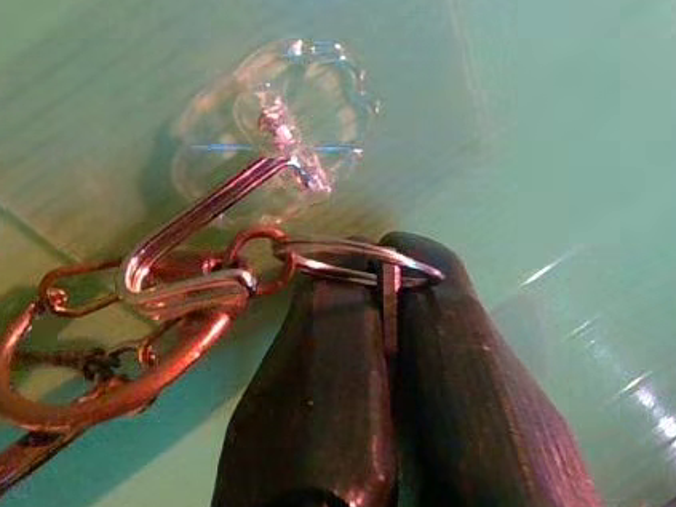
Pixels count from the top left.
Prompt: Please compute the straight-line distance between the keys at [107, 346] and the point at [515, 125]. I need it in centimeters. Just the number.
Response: 7.4

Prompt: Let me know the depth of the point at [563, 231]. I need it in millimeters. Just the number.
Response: 137

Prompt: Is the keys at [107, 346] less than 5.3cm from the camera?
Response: Nope.

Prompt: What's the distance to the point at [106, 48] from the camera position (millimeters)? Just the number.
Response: 73

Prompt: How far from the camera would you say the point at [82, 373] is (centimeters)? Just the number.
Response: 9.5

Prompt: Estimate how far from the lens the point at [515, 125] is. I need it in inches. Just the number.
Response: 4.3

